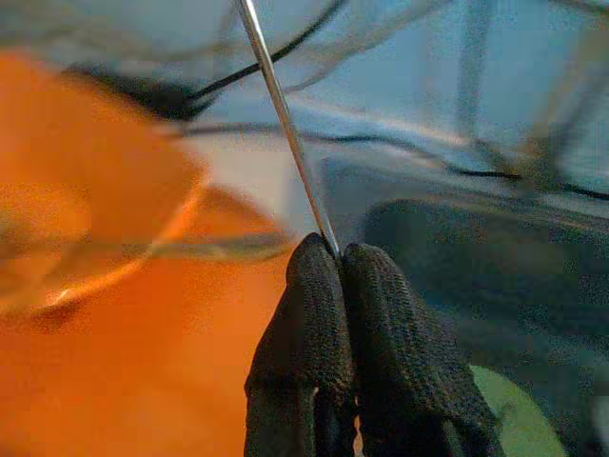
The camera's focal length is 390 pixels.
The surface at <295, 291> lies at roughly 2.9 inches from the camera.
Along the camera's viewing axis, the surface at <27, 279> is 7.0 inches out.
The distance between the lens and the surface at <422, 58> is 15.9 inches.
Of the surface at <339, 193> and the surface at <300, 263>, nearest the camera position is the surface at <300, 263>.
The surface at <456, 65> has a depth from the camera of 16.0 inches.
